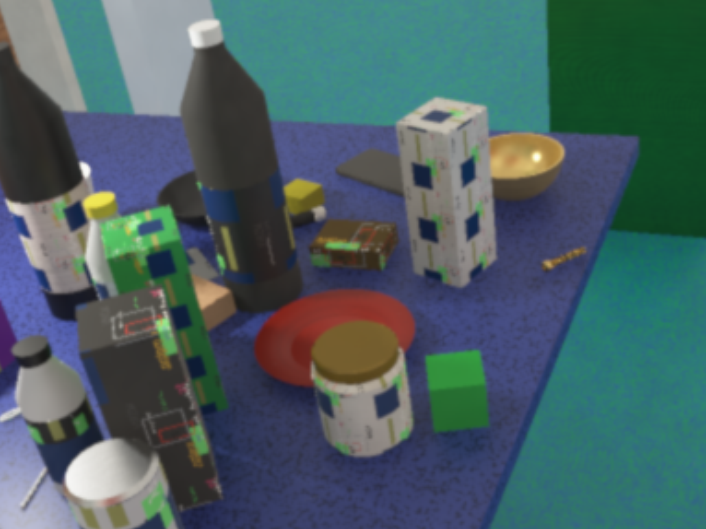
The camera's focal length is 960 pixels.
Q1. Find the distance between the block located at (303,196) and the camera. In cm, please. No need to be exact. Return JSON.
A1. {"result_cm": 124}

Q2. Say which is nearer to the lens: the bottle located at (238,176) or the spot at pixel (458,411). Return JSON.
A2. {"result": "spot at pixel (458,411)"}

Q3. Which object has the greater depth, the spot at pixel (188,330) or the spot at pixel (277,240)? Return JSON.
A3. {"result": "spot at pixel (277,240)"}

Q4. How far is the spot at pixel (23,445) from me, looking through this camera in cm? No need to be exact. Return JSON.
A4. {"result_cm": 93}

Q5. Find the depth of the spot at pixel (596,247). In cm, please. No need to be exact. Return JSON.
A5. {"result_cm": 110}

Q6. Is the spot at pixel (596,384) nearer than 140cm to the camera or not? Return JSON.
A6. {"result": false}

